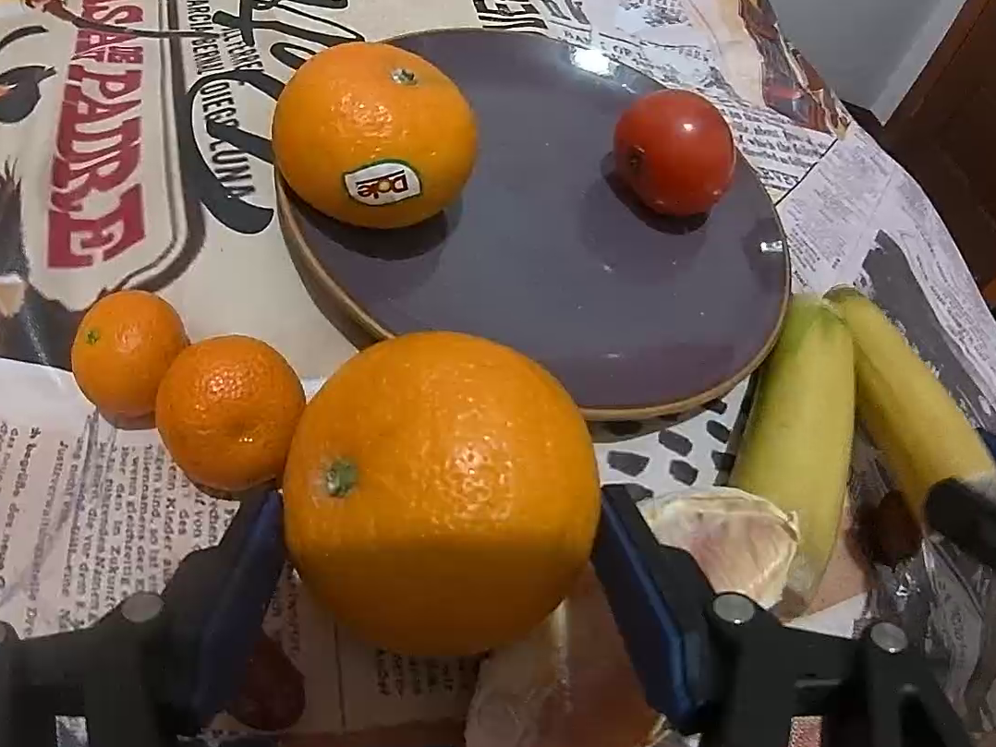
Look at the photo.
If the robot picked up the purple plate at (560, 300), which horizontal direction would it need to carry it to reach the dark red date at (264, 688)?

left

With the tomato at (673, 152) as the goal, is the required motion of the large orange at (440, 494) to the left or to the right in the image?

right

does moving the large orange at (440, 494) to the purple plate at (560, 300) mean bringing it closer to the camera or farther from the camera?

farther

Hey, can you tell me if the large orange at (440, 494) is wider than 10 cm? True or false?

false

